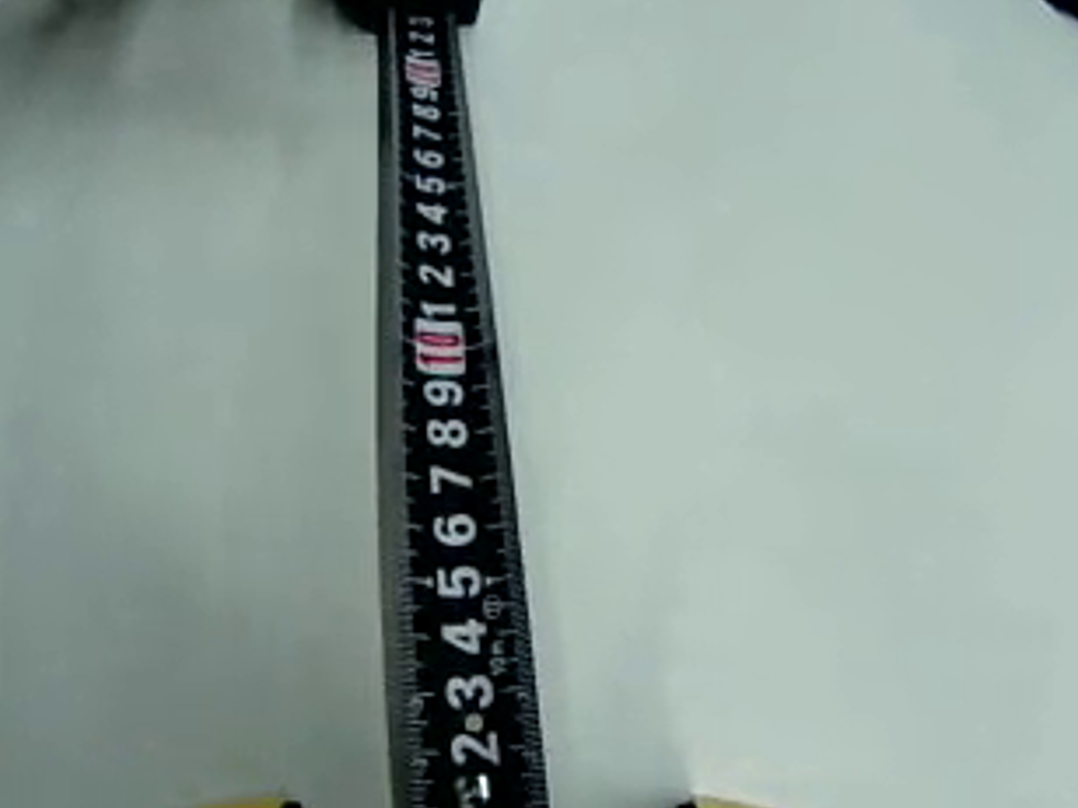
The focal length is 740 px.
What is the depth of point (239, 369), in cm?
16.5
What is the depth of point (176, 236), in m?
0.18
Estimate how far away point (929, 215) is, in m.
0.18
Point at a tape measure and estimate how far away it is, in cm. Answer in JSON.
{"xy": [463, 669], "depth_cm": 12.3}
